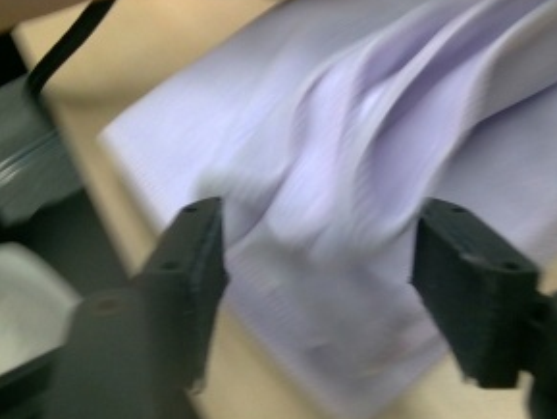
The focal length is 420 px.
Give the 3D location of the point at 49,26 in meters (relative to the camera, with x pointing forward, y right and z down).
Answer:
(0.362, -0.200, -0.160)

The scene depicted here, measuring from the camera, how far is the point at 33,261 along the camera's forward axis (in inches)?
12.27

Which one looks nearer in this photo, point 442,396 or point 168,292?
point 168,292

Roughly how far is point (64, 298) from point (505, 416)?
26.1cm

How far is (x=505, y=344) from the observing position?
71 mm

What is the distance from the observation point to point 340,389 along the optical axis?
0.15m

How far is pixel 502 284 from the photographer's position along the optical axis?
6.8 cm

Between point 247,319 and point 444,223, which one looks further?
point 247,319

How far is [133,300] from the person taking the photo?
2.64 inches

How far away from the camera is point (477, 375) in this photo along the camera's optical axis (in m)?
0.07

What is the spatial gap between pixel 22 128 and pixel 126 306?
1645 mm

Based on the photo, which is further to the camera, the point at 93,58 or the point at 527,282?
the point at 93,58

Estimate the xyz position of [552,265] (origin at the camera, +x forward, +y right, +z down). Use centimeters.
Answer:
(15.9, 10.5, 2.1)

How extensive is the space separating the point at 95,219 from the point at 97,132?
0.304 ft

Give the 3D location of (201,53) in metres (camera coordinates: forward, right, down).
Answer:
(0.283, -0.052, -0.106)

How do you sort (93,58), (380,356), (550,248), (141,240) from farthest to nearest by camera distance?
(93,58) → (141,240) → (550,248) → (380,356)

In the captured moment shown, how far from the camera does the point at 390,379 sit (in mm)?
147

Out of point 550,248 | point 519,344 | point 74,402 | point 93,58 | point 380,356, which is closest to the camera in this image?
point 74,402

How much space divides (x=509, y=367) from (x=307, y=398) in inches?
3.69

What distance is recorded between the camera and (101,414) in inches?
1.87

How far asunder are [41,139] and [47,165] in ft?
0.44

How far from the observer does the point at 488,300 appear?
69 millimetres

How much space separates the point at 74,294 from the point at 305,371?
0.665 feet
